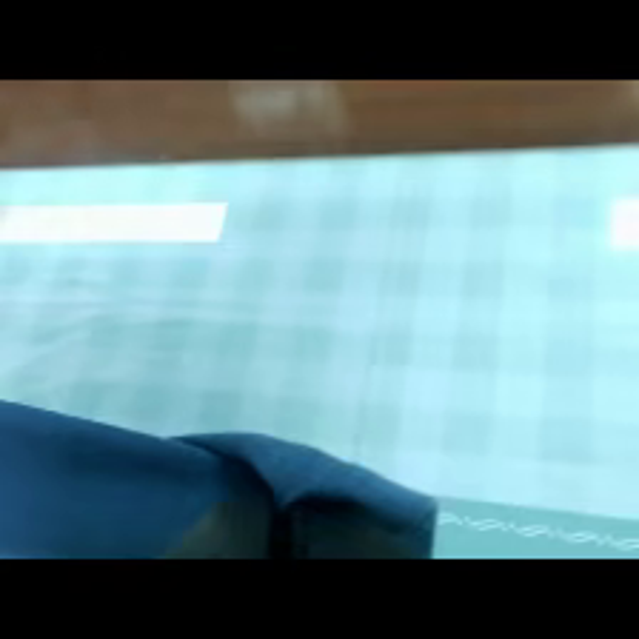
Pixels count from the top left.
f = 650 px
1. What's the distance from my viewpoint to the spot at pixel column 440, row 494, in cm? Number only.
54.9
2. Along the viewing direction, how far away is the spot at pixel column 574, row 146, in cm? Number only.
64.3
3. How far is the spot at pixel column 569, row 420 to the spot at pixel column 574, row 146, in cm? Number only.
28.2
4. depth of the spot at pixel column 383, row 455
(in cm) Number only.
57.5
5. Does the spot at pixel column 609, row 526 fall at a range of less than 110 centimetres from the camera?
yes
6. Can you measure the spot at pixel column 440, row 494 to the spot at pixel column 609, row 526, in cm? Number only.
12.7
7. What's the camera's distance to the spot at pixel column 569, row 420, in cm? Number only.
54.2
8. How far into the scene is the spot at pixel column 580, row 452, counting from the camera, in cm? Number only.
53.0
